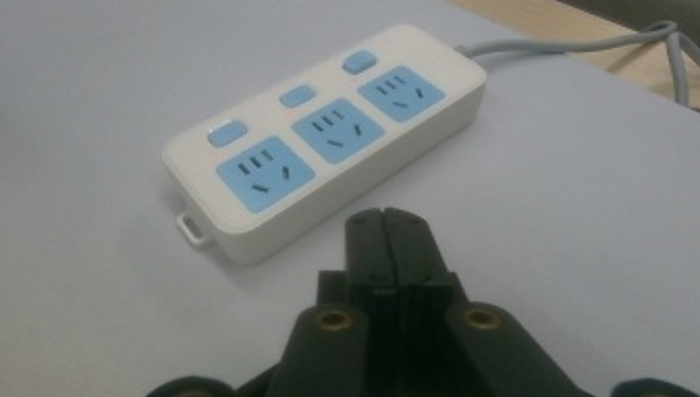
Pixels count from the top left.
Question: The spot at <302, 50> farther than the spot at <674, 131> by? Report lengths in mm.
Answer: 46

Question: What is the distance between the camera and the power strip at <322, 159>? Report lengths in mm.
Answer: 209

Question: Out of the spot at <686, 296> and the spot at <539, 348>, which one is the farther away?
Answer: spot at <686, 296>

